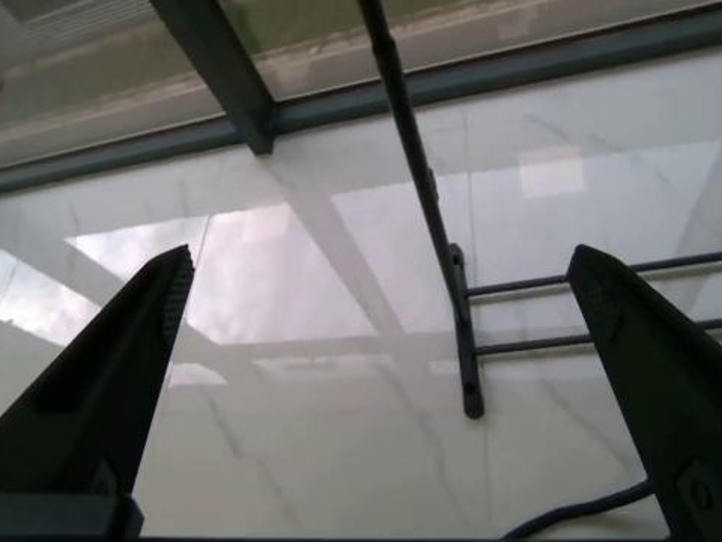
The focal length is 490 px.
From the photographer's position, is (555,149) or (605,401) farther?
(555,149)

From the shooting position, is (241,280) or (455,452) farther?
(241,280)

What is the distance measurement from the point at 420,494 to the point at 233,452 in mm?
428

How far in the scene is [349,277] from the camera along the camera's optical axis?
4.017 ft

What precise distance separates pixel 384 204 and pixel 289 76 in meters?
0.464

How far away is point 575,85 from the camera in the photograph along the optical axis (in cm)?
129.6

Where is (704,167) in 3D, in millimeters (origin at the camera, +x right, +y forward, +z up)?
(759, 1118, 229)

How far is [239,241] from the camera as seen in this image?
1353 millimetres

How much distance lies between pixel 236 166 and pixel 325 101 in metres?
0.330

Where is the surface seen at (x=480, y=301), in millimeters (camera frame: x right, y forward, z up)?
(266, 1121, -70)

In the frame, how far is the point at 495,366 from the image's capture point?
1.047 meters

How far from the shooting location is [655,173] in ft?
3.742

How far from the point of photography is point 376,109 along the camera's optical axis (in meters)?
1.400

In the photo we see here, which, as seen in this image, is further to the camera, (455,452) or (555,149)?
(555,149)

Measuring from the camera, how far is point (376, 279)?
1206mm

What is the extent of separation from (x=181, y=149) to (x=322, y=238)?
1.958 ft

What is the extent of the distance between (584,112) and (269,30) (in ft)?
2.707

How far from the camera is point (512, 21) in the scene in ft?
4.042

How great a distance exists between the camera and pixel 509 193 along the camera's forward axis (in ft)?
3.985

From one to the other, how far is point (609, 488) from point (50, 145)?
1829 mm

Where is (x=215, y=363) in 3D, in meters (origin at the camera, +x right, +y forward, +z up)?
(-0.366, 1.208, -0.232)
